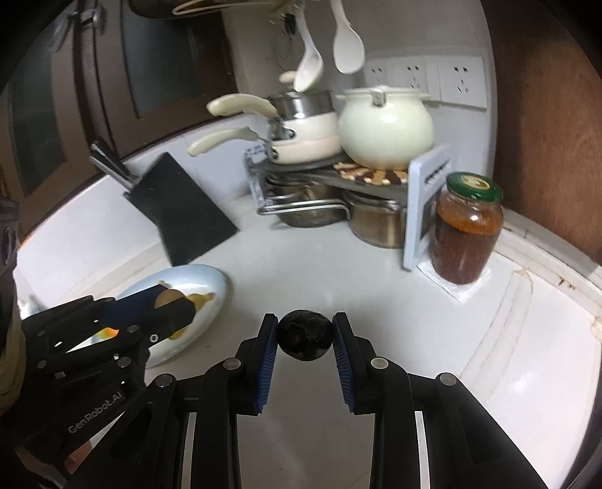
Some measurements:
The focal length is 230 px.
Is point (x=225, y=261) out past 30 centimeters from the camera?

Yes

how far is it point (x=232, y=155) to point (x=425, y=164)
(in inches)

17.8 inches

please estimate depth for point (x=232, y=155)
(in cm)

51.4 centimeters

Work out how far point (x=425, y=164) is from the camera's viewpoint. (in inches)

8.9 inches

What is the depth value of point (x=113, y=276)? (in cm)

43.3 centimeters

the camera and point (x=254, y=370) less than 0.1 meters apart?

Yes

